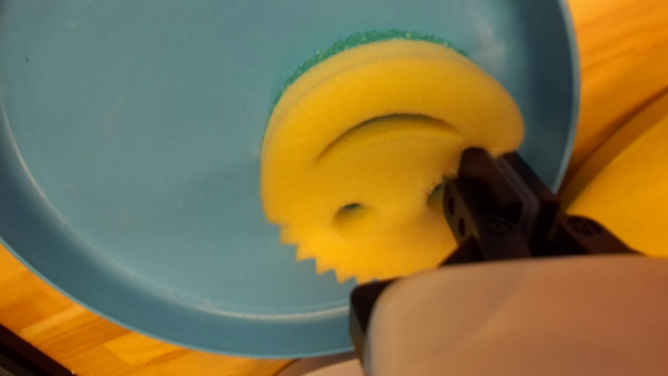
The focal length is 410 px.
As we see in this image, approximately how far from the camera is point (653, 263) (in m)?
0.079

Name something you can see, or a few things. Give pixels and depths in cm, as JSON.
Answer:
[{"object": "held sponge", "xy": [387, 154], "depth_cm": 15.0}]

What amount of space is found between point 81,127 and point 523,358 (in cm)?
18.4

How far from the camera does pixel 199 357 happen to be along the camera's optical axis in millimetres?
271

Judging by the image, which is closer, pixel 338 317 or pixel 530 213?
pixel 530 213

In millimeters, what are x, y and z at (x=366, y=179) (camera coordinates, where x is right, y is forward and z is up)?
(12, 157, 3)

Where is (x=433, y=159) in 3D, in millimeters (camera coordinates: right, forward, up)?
(37, 152, 11)

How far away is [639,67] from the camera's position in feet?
0.552

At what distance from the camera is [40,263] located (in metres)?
0.191

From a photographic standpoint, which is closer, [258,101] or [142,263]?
[258,101]

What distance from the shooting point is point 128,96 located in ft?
0.546

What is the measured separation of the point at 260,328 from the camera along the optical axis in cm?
23.5

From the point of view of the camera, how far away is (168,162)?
7.25 inches

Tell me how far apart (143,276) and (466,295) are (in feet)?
0.645

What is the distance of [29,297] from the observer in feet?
0.775

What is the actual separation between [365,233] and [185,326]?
12.3cm

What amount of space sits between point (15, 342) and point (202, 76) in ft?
0.727

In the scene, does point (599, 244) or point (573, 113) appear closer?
point (599, 244)
